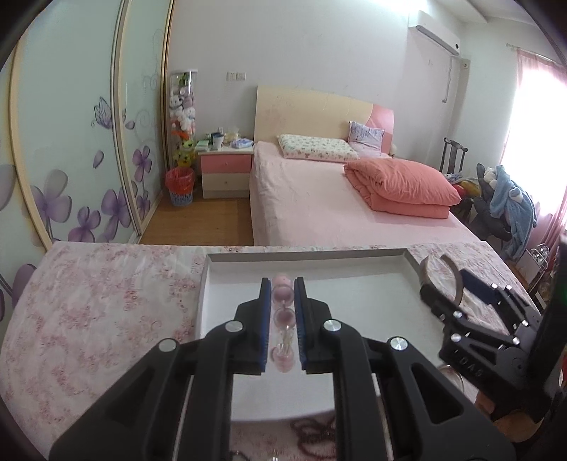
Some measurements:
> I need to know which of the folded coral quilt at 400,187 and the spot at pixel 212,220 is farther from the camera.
the spot at pixel 212,220
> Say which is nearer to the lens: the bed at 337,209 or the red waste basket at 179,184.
the bed
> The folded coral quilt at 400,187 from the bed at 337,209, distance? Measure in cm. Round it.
38cm
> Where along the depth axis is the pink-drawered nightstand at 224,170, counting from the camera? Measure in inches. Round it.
69in
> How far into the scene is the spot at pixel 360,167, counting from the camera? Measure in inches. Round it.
51in
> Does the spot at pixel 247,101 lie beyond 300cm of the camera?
no
